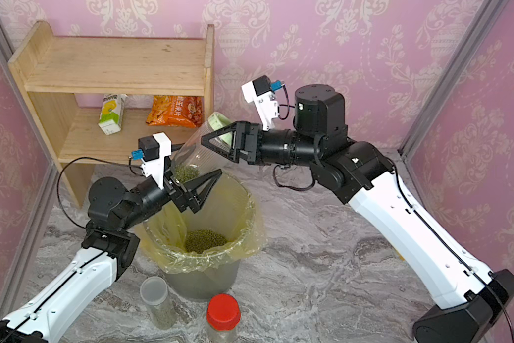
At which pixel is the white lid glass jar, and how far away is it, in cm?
(154, 289), 74.4 cm
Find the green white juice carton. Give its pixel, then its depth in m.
(112, 105), 0.971 m
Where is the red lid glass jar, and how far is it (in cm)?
(224, 312), 76.1 cm
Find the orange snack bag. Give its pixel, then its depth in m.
(164, 110), 0.972 m
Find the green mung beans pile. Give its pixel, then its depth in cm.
(195, 240), 97.3 cm
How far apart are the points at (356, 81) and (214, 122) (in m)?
0.63
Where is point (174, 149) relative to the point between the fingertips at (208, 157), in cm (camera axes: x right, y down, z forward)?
-6.4, -1.6, 0.5
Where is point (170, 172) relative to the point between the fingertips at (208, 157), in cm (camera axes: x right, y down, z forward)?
-6.8, 2.8, -3.1
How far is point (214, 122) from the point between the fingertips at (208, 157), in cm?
8.6
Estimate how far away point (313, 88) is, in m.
0.54
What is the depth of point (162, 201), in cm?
65.3
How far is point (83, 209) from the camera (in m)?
1.09
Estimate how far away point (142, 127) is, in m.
0.98
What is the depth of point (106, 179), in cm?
58.1
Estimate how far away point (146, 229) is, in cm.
72.0
